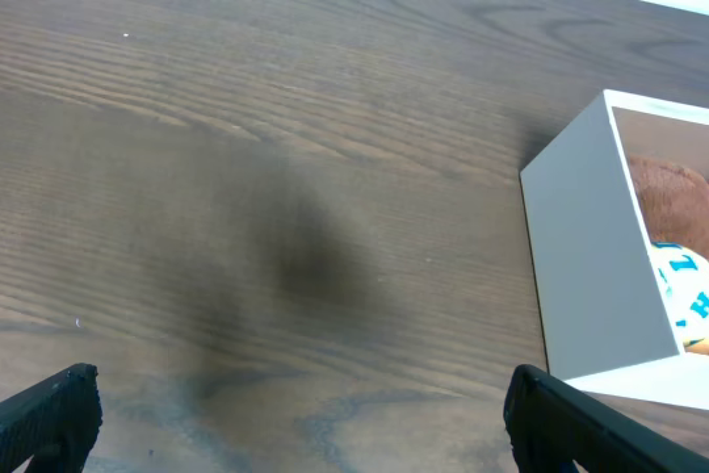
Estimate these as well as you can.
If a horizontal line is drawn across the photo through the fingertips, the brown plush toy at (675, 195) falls above it.
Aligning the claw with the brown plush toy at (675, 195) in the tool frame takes 9.8 inches to the right and 1.0 inches down.
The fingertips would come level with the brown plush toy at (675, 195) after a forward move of 7.6 inches.
